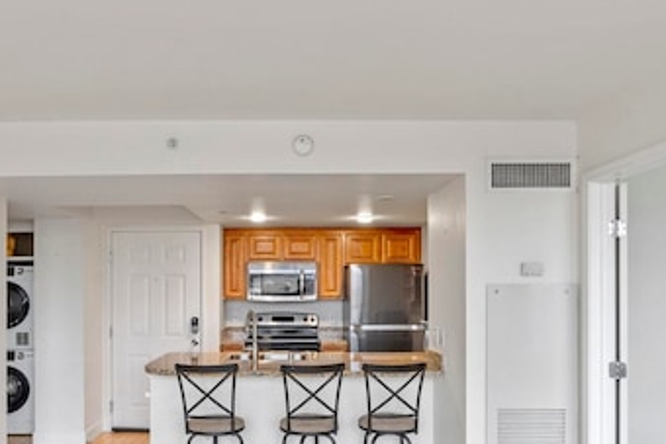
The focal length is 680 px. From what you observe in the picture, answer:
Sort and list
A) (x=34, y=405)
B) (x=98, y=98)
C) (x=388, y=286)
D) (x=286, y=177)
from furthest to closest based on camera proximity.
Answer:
1. (x=388, y=286)
2. (x=34, y=405)
3. (x=286, y=177)
4. (x=98, y=98)

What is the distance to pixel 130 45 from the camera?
2704 mm

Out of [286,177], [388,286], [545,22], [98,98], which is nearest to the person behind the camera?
[545,22]

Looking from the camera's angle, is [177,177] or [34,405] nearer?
[177,177]

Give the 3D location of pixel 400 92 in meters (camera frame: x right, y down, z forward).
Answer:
(0.31, -0.61, 3.42)

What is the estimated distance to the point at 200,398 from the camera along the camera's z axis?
4.52m

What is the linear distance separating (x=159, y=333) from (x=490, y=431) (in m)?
3.78

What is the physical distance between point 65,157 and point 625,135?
2.90 meters

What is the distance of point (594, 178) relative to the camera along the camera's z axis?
12.4ft

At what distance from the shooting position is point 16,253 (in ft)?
20.7

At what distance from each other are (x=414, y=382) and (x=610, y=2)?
280 centimetres

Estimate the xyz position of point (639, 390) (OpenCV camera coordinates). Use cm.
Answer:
(203, 114, 467)

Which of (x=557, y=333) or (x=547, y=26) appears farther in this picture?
(x=557, y=333)

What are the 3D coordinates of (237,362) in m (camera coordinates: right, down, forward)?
(-0.66, 0.98, 4.60)

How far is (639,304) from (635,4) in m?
2.72

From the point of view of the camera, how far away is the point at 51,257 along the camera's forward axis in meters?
5.96

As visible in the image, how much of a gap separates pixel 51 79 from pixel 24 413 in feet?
14.3

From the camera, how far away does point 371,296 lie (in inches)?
276

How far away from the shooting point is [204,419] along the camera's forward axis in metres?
4.14

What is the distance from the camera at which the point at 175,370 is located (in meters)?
4.44

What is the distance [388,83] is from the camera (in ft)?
10.7

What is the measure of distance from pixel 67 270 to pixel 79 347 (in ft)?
2.29
